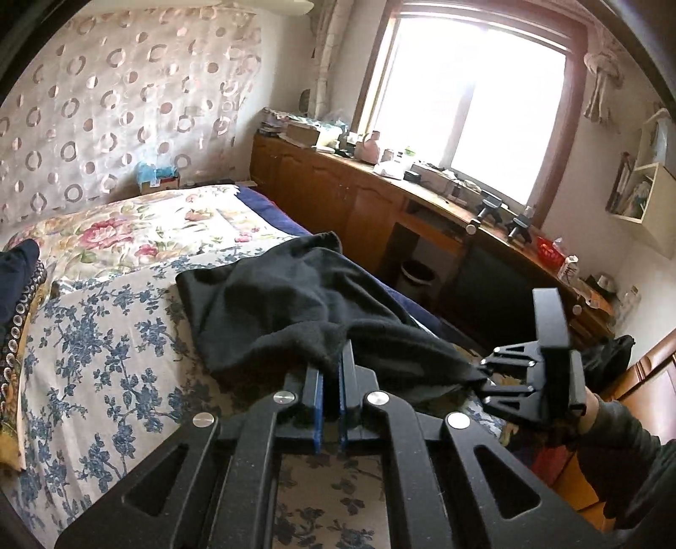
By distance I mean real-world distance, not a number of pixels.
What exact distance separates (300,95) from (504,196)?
1.89m

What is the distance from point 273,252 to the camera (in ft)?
1.14

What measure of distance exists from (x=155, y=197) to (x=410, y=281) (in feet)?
4.93

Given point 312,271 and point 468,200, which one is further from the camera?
point 468,200

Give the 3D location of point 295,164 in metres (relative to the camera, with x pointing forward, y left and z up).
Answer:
(1.685, 0.254, 0.841)

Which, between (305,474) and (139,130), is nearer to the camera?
(305,474)

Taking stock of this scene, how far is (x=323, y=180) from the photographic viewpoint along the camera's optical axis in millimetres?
1574

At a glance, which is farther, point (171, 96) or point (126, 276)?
point (171, 96)

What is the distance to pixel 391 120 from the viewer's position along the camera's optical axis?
1617mm

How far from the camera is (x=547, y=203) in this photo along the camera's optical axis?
1.08 meters

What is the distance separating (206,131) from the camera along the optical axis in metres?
1.57

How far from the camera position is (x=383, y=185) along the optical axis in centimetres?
132.2

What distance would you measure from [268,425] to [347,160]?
1.68 m

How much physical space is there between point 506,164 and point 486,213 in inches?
17.58

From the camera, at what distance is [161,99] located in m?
1.17

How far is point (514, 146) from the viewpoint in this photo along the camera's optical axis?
112.4 centimetres

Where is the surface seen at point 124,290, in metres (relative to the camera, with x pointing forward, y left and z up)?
(0.276, 0.285, -0.008)
